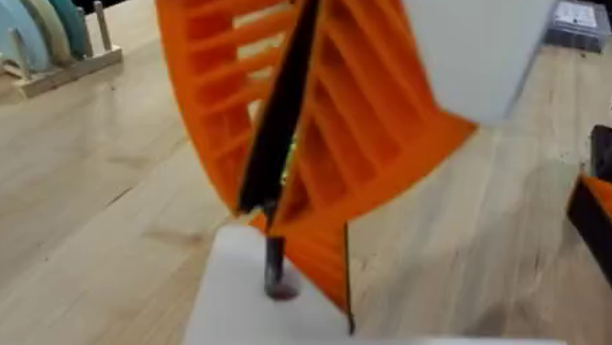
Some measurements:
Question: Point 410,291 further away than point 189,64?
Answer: yes

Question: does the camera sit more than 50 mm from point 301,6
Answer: yes

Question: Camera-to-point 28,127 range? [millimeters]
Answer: 502 mm

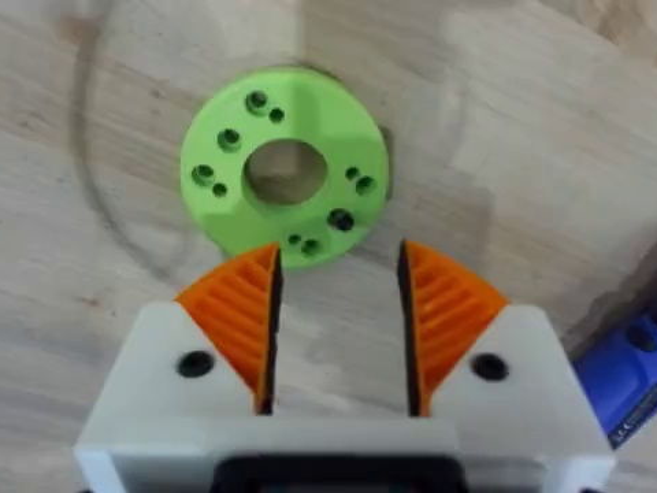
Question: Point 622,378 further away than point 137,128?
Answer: yes

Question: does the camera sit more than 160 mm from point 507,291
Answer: yes

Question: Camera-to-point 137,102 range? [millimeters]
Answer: 210 mm

